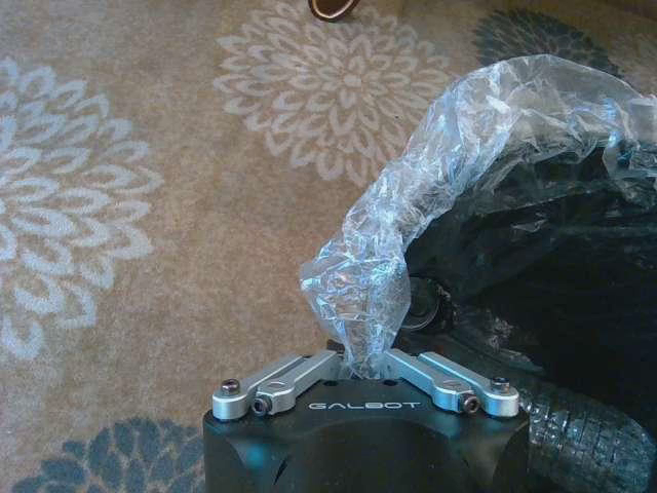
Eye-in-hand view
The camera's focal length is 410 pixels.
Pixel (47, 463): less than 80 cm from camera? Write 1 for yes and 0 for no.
1
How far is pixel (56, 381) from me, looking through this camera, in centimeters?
About 40.6 cm.
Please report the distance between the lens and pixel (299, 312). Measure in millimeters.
About 495 mm.
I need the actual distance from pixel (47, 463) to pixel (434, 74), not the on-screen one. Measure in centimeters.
About 80.0 cm.
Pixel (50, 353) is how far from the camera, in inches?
About 16.3 in.
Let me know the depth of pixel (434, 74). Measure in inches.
About 29.7 in.
